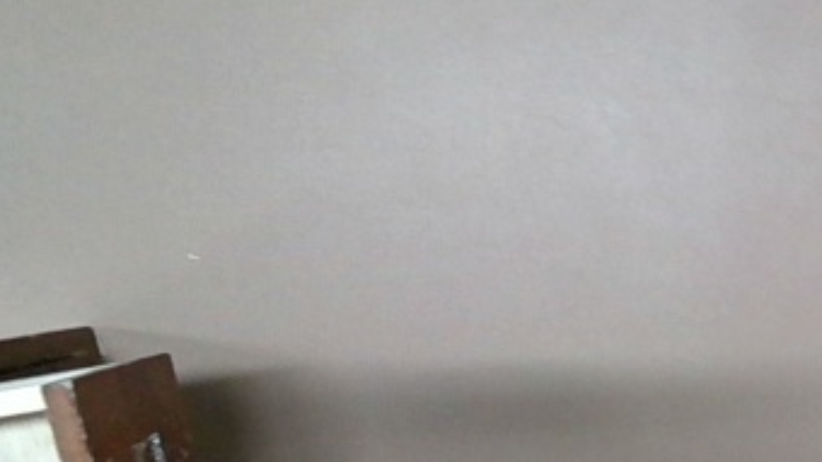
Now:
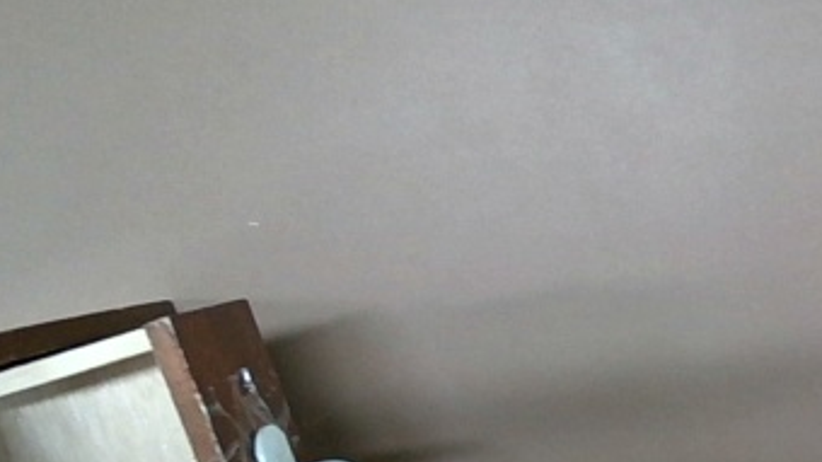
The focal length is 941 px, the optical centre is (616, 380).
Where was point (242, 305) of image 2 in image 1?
[163, 361]
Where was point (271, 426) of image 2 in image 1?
out of view
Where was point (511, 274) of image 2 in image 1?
[463, 345]
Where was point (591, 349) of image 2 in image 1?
[537, 433]
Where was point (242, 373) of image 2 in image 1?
[151, 439]
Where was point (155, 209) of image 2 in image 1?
[88, 227]
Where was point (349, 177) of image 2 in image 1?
[303, 222]
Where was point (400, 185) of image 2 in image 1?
[356, 236]
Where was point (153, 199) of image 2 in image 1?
[87, 217]
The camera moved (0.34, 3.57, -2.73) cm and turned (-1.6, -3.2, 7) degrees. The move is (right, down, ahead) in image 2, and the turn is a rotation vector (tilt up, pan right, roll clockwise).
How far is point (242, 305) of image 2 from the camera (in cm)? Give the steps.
Match in image 1: (163, 361)
Lens distortion: small
Corrected for the turn = (163, 361) rotated by (1.6, 3.2, -7) degrees = (225, 386)
Parallax in y = 386 − 305 = 81 px
Pixels from centre = 386 − 380 = 6 px
Depth = (focal length × move down − pixels from centre × move ahead) / parallax = (941 × 3.57 − 6 × (-2.73)) / 81 = (3359.37 − (-16.38)) / 81 = 3375.75 / 81 = 41.7 cm
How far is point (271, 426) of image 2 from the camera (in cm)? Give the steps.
Match in image 1: out of view, so can't triangulate
Depth by eye ≈ 40.9 cm
